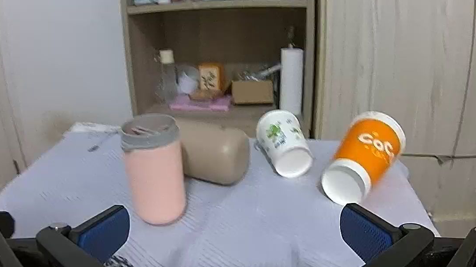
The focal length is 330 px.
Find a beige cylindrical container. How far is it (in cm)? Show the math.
Position in the image: (214, 153)
Endpoints: (205, 180), (215, 125)
Size in the image = √((215 − 205)² + (180 − 125)²) = 56 px
Real size ≈ 7.3 cm
Depth = focal length × real size ÷ size in the image = 330 × 7.3 ÷ 56 = 43.0 cm
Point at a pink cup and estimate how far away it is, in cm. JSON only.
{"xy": [150, 143], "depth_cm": 30.8}
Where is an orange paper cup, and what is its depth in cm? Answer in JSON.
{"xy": [373, 143], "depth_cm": 39.5}
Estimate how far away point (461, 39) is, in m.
0.619
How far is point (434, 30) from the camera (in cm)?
62.8
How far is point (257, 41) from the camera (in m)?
1.043
